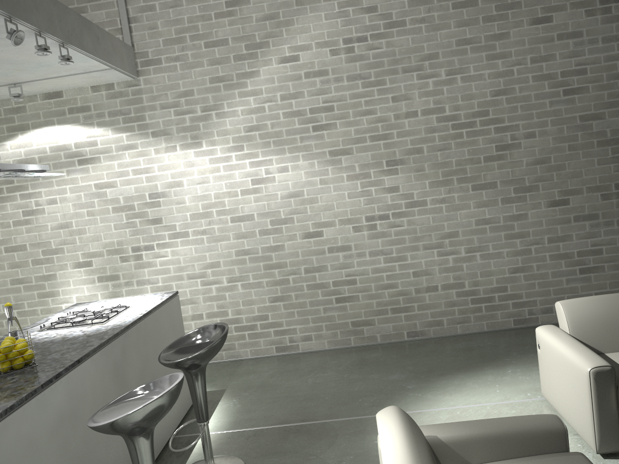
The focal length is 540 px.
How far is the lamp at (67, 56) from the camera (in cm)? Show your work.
Edge pixels: (64, 44), (64, 65)
Actual size ≈ 15.4 cm
Apparent size = 65 - 44 = 21 px
Depth = focal length × actual size / apparent size = 540 × 15.4 / 21 = 396.0 cm
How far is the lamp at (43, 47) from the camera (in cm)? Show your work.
Edge pixels: (39, 32), (39, 56)
Actual size ≈ 16.2 cm
Apparent size = 56 - 32 = 24 px
Depth = focal length × actual size / apparent size = 540 × 16.2 / 24 = 364.5 cm
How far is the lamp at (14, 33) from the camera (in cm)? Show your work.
Edge pixels: (3, 18), (24, 39)
Actual size ≈ 18.3 cm
Apparent size = √((24 - 3)² + (39 - 18)²) = 30 px
Depth = focal length × actual size / apparent size = 540 × 18.3 / 30 = 329.4 cm
